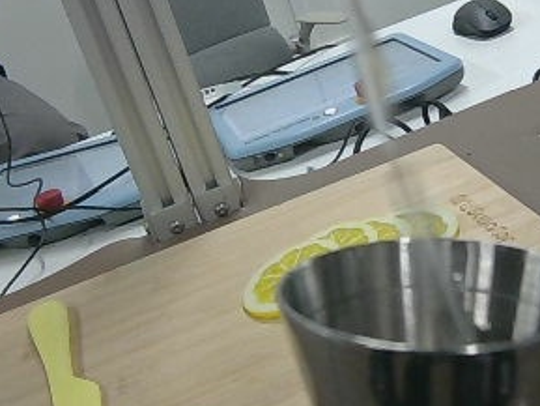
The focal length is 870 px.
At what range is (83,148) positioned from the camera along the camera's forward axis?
3.767 feet

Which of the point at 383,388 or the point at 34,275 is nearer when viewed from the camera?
the point at 383,388

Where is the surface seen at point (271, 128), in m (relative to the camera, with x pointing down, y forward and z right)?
(-0.085, 0.994, 0.002)

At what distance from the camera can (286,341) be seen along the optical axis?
431mm

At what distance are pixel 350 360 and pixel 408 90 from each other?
87.5cm

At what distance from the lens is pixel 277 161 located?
97.0 centimetres

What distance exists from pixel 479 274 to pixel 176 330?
1.074ft

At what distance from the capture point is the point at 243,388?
0.41 metres

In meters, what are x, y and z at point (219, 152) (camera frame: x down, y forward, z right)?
(-0.035, 0.601, -0.034)

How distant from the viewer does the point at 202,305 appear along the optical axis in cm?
48.8

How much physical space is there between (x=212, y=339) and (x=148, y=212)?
0.17 meters

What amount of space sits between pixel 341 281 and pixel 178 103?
433 mm

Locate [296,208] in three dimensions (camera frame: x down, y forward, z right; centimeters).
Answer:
(0.4, 56.3, 1.7)

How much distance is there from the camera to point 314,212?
1.800 ft

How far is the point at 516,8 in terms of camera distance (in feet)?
4.03

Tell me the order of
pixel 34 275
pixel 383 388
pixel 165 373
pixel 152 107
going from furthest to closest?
pixel 34 275 → pixel 152 107 → pixel 165 373 → pixel 383 388

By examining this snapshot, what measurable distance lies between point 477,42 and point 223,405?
2.809 ft

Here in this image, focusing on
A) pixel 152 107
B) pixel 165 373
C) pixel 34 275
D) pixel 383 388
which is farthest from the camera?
pixel 34 275

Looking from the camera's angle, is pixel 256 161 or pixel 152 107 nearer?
pixel 152 107

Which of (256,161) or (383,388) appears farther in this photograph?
(256,161)

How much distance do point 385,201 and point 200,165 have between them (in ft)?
0.46

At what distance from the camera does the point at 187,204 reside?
60.5cm

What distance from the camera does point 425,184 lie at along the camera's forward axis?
534 mm
